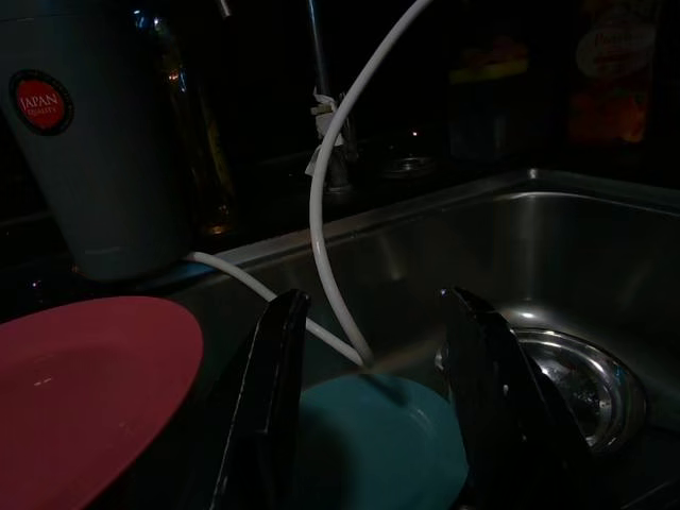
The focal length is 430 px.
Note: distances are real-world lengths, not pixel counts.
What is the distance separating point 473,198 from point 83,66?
0.413m

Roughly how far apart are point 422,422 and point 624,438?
177 millimetres

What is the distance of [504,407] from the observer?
6.9 centimetres

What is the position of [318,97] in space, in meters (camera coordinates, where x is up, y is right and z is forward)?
(0.170, -0.027, 0.483)

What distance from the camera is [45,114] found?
1.058ft

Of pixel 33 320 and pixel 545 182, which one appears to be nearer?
pixel 33 320

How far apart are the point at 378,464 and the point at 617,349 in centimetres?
29.2

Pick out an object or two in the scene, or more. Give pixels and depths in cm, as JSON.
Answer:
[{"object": "teal plate", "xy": [372, 447], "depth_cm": 43.3}]

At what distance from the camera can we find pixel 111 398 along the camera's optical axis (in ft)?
0.761

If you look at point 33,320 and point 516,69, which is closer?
point 33,320

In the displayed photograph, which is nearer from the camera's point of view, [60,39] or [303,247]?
[60,39]

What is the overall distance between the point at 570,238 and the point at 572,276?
0.046 meters

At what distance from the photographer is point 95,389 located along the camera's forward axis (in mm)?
243

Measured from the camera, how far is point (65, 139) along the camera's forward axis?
33.2 cm

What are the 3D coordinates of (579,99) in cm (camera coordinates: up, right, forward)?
(18.6, 29.4, 53.7)

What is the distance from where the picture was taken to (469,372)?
3.43 inches

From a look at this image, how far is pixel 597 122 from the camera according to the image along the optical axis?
0.533 meters

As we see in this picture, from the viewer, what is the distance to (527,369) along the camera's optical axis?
0.072 metres
